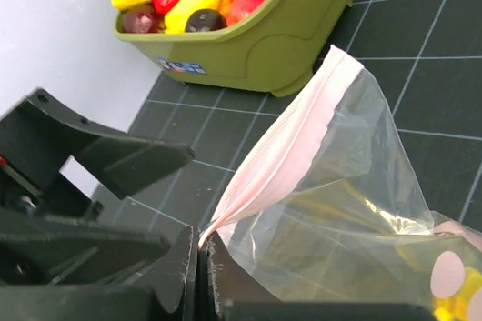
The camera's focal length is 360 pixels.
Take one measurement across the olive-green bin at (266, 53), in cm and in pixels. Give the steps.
True size: about 35.1 cm
Edges: (117, 37), (327, 37)
Apparent size = 327 - 117 = 210 px
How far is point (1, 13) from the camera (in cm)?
62.1
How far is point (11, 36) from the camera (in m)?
0.64
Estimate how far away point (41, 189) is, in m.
0.23
